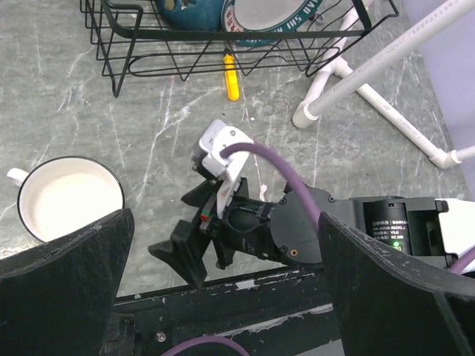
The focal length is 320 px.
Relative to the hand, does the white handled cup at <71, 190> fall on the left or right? left
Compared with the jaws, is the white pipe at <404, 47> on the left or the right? right
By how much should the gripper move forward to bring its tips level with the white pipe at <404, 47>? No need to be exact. 30 centimetres
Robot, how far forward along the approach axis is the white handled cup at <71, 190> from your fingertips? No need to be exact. 14 centimetres
